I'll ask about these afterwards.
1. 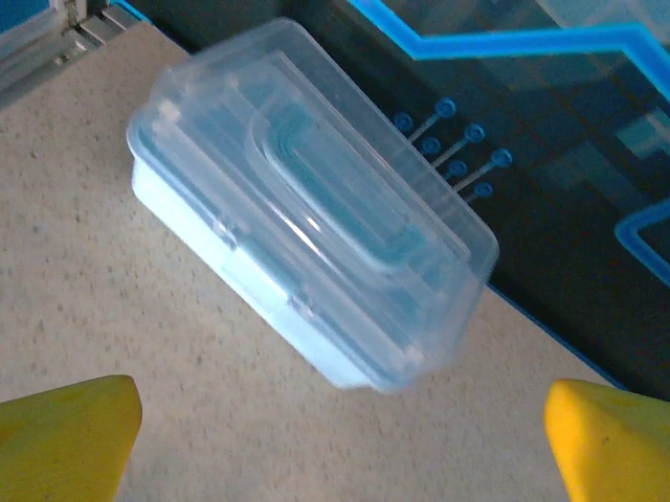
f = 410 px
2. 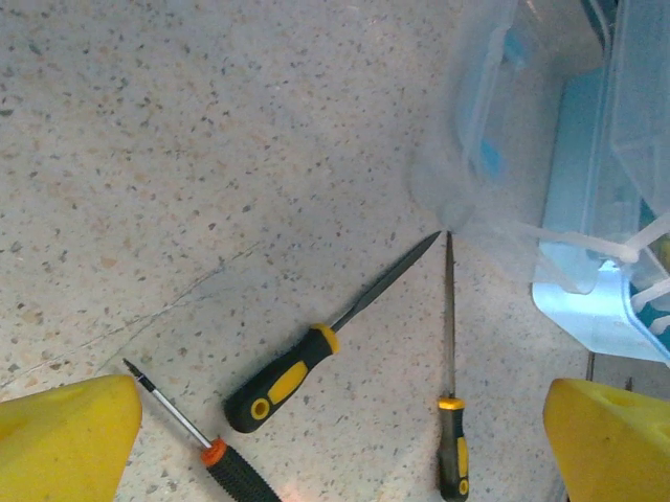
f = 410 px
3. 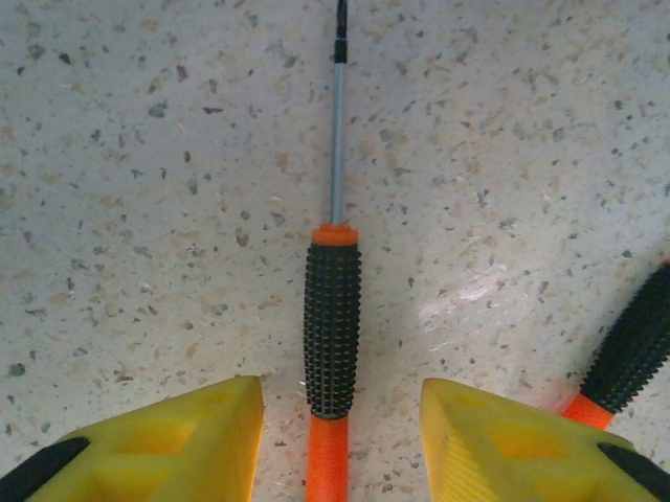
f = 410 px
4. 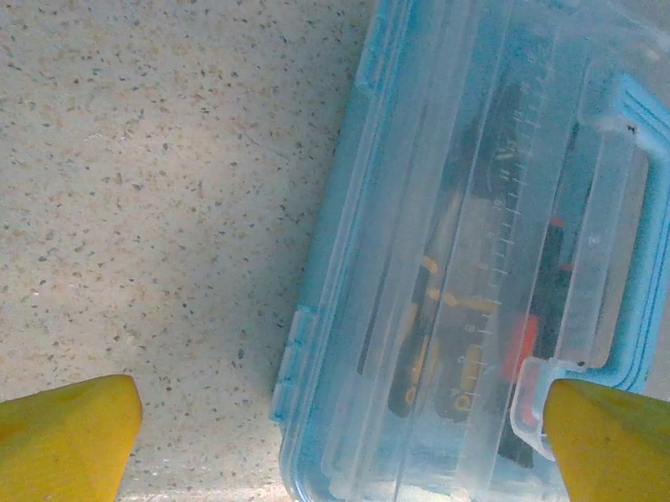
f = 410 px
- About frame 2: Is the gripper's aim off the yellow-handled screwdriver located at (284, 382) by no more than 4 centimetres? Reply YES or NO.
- NO
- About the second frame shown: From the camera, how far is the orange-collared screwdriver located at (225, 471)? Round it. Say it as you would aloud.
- Sixteen centimetres
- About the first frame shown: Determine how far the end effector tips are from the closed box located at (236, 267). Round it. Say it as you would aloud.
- Nineteen centimetres
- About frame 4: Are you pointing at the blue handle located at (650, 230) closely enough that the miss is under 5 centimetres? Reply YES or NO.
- NO
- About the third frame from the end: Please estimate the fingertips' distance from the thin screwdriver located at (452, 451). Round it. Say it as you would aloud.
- Nineteen centimetres
